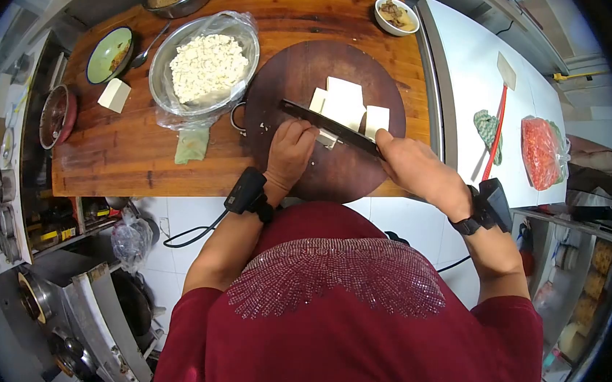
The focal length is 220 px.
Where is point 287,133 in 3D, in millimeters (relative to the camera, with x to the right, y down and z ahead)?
(-29, -91, 343)

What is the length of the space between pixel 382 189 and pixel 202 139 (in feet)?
1.268

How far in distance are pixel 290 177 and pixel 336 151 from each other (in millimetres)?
120

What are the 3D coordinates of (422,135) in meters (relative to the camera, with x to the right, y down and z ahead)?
(0.290, -0.138, 0.491)

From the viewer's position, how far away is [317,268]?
0.188 metres

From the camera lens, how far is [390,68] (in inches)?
18.47

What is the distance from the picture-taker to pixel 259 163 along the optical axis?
418 mm

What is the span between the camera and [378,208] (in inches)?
49.45

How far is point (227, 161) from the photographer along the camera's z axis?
1.484 feet

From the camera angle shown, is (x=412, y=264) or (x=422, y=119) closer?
(x=412, y=264)

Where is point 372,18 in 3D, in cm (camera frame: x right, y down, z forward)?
(18.7, -46.6, 44.8)

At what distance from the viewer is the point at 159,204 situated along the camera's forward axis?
1163 millimetres

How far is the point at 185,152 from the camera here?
1.359 ft

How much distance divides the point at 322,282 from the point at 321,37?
1.721 ft

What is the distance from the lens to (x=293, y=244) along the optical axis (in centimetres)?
22.6

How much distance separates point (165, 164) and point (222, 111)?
19.2 cm

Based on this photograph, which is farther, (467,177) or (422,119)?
(422,119)

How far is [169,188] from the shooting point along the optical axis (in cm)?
44.3

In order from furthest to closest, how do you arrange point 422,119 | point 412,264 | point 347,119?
point 422,119 > point 347,119 > point 412,264

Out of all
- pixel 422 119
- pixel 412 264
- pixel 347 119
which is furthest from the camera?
pixel 422 119

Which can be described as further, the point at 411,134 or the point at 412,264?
the point at 411,134

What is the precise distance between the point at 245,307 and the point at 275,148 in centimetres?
25.6

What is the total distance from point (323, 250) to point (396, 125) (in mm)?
350
